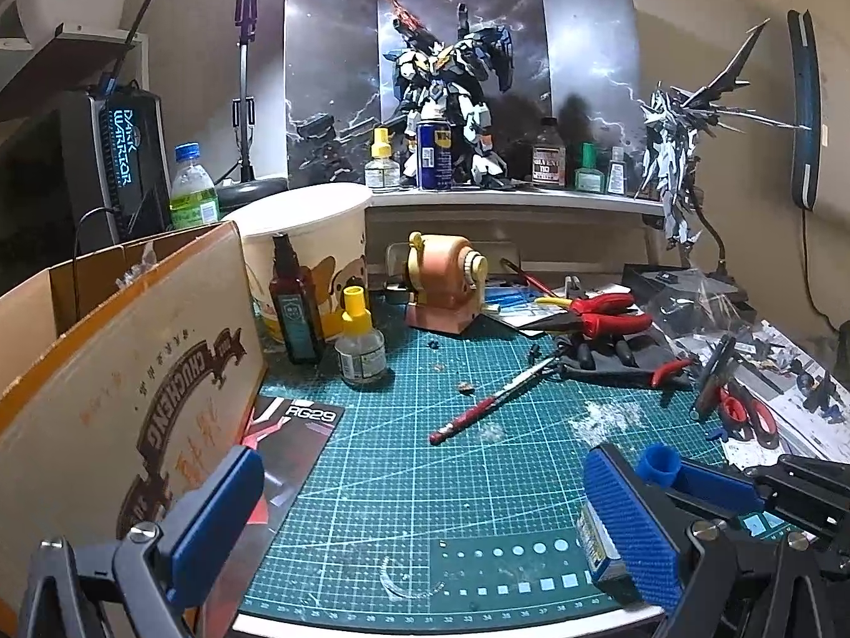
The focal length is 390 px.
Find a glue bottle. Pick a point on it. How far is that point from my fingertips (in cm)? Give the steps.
Where the fingertips would meet: at (423, 440), depth ≈ 13.1 cm
Glue bottle: at (361, 345), depth ≈ 33.7 cm
Forward = object depth - fingertip depth = 33.7 - 13.1 = 20.6 cm
Right of the fingertips ≈ -5.5 cm
Down from the fingertips ≈ -3.0 cm
Total distance = √(forward² + right² + down²) = √(20.6² + (-5.5)² + (-3.0)²) = 21.5 cm
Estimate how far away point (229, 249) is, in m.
0.294
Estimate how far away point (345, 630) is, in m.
0.154
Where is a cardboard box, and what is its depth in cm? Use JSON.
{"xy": [94, 393], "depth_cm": 11.2}
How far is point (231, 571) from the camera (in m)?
0.177
